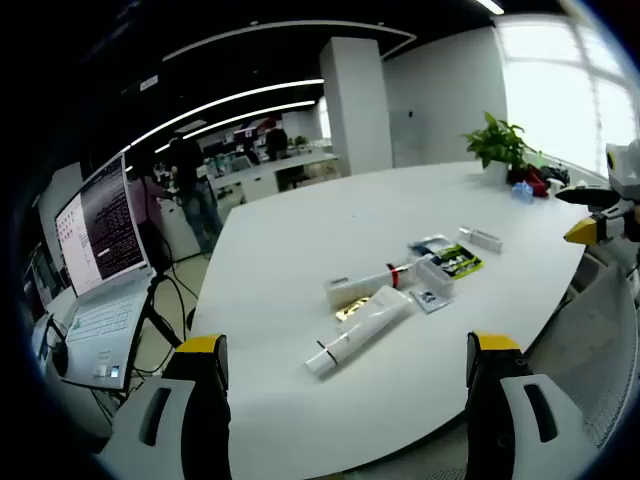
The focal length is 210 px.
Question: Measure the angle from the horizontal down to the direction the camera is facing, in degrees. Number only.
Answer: 28

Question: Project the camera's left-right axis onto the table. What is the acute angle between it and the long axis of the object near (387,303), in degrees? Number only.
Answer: 37

